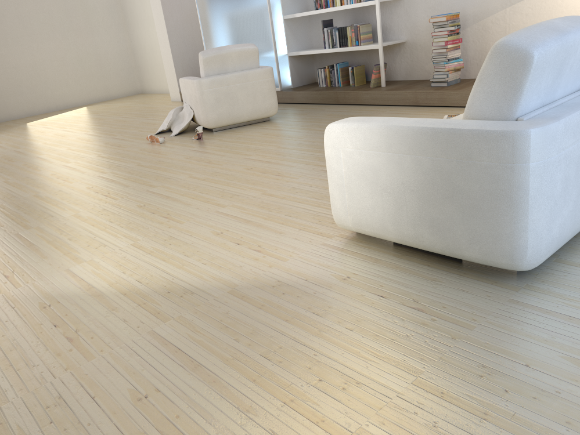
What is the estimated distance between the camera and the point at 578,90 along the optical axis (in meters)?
2.04

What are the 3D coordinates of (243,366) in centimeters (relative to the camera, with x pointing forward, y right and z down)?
(161, -15, 47)

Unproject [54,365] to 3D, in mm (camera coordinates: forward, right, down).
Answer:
(1758, -805, 506)

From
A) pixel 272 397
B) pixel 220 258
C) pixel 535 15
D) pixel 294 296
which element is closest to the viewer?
pixel 272 397

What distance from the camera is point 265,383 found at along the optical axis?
152 centimetres

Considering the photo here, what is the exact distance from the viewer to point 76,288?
2.31 m

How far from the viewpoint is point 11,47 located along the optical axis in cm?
968

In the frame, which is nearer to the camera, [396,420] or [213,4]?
[396,420]

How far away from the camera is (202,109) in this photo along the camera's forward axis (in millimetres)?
5427

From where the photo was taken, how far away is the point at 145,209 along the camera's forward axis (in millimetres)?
3292

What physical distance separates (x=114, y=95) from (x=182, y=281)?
391 inches

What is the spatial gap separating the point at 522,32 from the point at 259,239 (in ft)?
4.75

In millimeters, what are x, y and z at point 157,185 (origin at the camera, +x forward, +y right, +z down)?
(3819, -983, -239)

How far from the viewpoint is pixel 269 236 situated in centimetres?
258

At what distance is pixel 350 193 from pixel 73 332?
1.24 m

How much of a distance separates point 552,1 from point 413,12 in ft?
5.01

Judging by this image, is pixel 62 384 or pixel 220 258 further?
pixel 220 258

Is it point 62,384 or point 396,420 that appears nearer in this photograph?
point 396,420

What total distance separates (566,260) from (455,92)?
11.1 ft

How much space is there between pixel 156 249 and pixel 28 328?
2.44 ft

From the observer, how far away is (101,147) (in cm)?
567

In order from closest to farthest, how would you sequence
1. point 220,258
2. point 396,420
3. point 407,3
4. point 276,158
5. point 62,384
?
point 396,420 < point 62,384 < point 220,258 < point 276,158 < point 407,3

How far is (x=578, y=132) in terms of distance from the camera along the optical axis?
1762 millimetres
